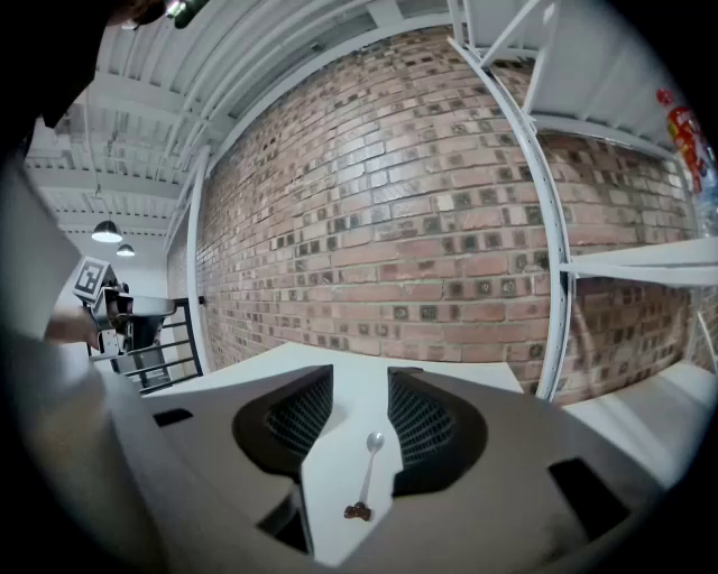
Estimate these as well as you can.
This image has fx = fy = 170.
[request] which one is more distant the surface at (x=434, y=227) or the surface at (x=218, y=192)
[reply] The surface at (x=218, y=192) is deeper.
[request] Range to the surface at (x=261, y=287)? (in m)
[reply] Roughly 0.858 meters.
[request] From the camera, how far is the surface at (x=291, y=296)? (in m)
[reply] About 0.740 meters from the camera.
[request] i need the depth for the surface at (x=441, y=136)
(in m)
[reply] Close to 0.409 meters.
